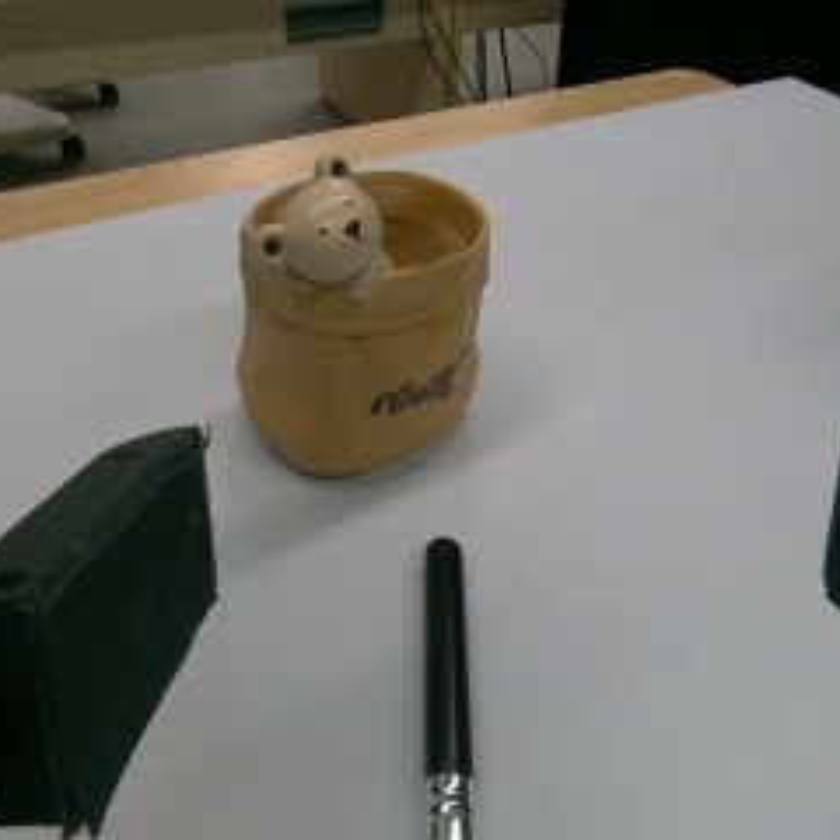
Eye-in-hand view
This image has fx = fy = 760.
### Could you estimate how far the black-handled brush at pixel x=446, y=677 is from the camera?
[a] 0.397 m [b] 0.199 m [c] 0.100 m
b

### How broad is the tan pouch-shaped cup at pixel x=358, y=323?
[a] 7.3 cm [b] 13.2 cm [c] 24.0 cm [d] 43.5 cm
a

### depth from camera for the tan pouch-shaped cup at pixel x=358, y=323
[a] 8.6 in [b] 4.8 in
a

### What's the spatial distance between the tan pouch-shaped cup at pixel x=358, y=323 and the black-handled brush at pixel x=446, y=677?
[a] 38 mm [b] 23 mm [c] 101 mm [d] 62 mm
c

